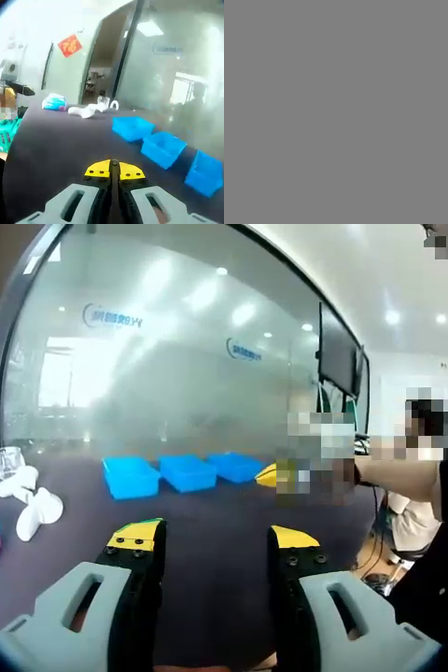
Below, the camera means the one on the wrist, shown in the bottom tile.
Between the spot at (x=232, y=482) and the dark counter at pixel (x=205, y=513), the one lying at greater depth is the spot at (x=232, y=482).
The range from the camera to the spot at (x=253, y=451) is 109 centimetres.
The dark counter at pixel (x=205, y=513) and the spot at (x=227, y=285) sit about 103 centimetres from each other.
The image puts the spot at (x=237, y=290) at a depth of 80 centimetres.
